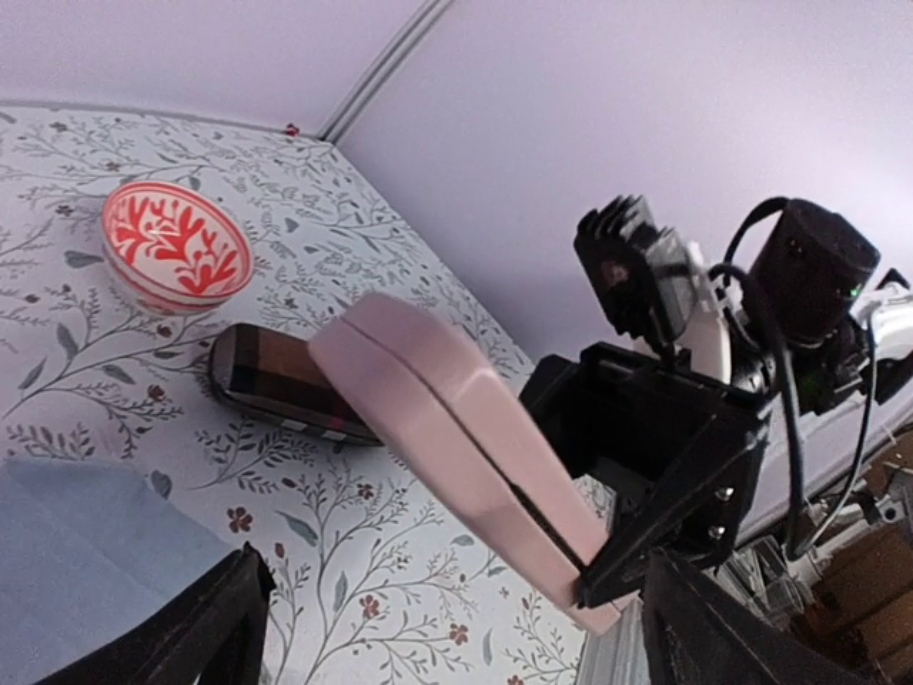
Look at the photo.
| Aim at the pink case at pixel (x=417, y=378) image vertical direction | up |
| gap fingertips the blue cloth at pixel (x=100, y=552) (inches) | 7.7 |
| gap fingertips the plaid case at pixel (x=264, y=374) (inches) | 9.2 |
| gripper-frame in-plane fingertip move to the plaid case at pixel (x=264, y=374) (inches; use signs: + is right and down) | (-4.7, 2.4) |
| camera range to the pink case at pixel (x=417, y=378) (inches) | 4.4 |
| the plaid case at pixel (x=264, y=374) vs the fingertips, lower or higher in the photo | higher |
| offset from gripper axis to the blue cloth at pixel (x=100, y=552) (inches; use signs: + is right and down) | (-6.7, 3.3) |
